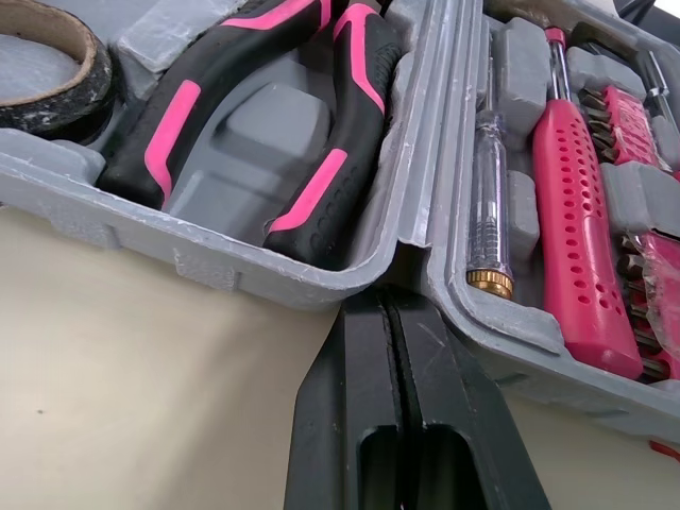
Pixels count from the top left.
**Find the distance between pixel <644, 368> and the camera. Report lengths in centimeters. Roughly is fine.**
about 10 centimeters

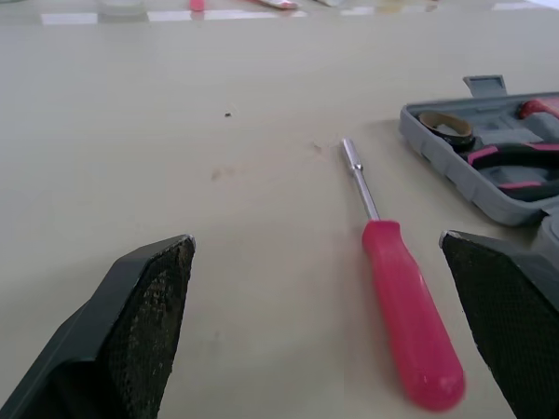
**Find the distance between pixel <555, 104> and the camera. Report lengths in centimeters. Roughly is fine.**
about 29 centimeters

